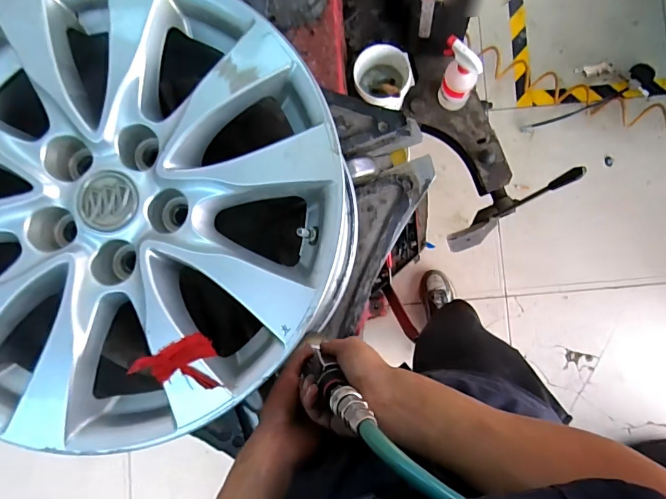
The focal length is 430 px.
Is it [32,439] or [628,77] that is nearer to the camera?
[32,439]

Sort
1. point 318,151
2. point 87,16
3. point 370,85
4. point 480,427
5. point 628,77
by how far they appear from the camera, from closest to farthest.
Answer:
point 480,427, point 318,151, point 87,16, point 370,85, point 628,77

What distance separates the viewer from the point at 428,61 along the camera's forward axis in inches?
40.97

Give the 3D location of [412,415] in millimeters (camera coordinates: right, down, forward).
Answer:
(67, 138, 349)

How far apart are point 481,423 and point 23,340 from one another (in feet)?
1.538

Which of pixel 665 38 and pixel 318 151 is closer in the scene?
pixel 318 151

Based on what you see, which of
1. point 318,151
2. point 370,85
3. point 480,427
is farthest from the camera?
point 370,85

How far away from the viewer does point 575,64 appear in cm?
126.7

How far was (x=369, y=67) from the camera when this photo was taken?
96.1 centimetres

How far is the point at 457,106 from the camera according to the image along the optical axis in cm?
99.2

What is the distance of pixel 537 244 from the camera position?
1291 millimetres

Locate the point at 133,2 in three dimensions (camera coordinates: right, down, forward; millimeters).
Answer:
(-194, -243, 442)

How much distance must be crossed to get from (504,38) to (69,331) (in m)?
1.403

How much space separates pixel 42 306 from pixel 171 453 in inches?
48.11

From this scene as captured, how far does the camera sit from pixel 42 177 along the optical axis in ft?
1.488

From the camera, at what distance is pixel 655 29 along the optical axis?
1216 mm

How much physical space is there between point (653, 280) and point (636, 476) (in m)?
1.290

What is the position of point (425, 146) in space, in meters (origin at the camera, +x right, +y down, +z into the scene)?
(0.297, -0.326, 1.325)

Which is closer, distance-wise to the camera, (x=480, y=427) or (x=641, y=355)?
(x=480, y=427)

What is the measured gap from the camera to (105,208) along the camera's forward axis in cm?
44.7

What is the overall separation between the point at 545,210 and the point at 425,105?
539 millimetres

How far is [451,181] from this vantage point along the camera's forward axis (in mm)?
1326

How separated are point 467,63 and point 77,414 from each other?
0.862m
